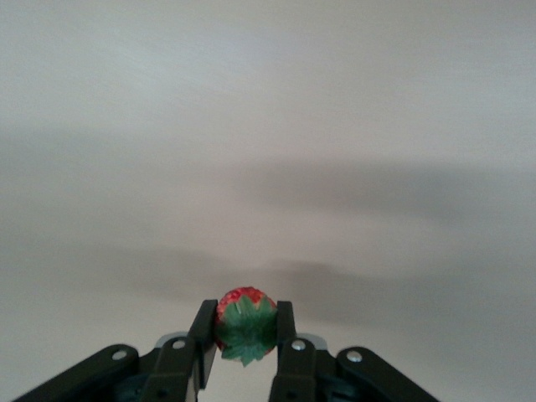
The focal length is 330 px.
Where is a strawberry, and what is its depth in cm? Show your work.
Position in the image: (246, 313)
Edge pixels: (245, 287), (245, 366)
Size in pixels = 366 - 287 = 79 px
True size ≈ 3.4 cm
Distance from the camera = focal length * true size / size in pixels = 330 * 3.4 / 79 = 14.2 cm
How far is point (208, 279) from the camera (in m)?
0.221
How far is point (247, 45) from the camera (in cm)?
18.4
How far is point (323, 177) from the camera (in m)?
0.200
